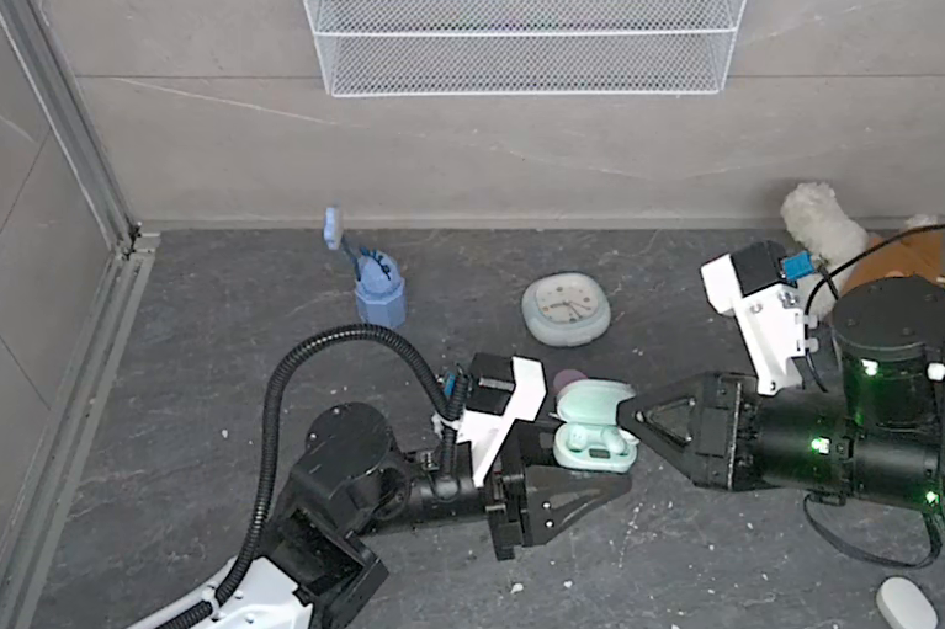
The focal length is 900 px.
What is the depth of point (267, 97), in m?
1.097
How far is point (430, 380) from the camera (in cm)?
56.5
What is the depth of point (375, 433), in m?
0.578
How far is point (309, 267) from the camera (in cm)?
118.8
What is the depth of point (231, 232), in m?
1.224
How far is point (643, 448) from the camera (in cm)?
101.8
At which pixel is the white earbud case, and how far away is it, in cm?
(914, 617), 85.2 cm
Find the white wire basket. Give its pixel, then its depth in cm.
(389, 32), 95.5 cm
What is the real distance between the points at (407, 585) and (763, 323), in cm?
52.8
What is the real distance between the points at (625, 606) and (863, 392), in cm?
53.0
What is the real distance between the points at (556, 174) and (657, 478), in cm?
42.8
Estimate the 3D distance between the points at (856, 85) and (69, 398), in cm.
103.8
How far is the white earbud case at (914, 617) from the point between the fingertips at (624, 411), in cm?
46.3
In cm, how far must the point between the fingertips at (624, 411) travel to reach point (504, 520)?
10.8
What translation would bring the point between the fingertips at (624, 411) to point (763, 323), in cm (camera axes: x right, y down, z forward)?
7.7, -6.0, -5.4
